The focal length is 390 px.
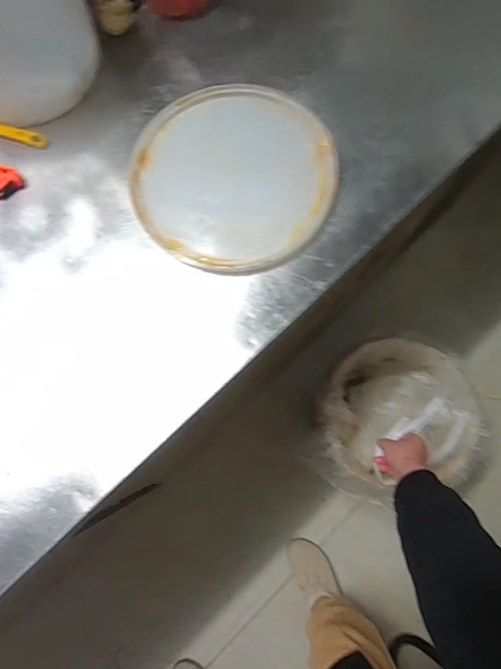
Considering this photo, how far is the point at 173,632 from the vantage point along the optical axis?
3.491 ft

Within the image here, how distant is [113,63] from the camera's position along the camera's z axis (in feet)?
1.551

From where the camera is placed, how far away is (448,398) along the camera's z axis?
2.686 feet

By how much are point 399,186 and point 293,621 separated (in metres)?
1.125

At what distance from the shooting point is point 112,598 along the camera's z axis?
1.068 meters

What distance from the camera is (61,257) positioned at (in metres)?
0.419

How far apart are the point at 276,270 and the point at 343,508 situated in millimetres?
882

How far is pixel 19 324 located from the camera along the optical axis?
40.5 centimetres

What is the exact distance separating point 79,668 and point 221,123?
130.1cm

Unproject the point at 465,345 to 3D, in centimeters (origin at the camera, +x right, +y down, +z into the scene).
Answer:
(77.5, 3.9, 141.9)

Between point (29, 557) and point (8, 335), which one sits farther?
point (8, 335)

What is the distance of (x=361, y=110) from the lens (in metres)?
0.437

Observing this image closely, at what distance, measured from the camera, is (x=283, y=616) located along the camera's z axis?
1070 millimetres

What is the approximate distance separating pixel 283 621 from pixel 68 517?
962mm

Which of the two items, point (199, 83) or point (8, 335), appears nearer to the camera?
point (8, 335)

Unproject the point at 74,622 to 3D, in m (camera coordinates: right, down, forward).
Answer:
(-0.457, 0.746, 1.020)

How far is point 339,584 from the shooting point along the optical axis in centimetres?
103.3

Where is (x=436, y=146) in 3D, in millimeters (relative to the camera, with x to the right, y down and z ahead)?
(206, -208, 437)

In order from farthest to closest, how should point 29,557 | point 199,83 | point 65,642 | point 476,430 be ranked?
point 65,642, point 476,430, point 199,83, point 29,557

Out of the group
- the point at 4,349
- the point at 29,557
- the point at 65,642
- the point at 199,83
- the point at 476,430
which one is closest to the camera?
the point at 29,557

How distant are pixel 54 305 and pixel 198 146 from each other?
23.1cm

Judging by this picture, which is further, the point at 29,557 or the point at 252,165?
the point at 252,165

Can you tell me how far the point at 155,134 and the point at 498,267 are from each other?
1.231m
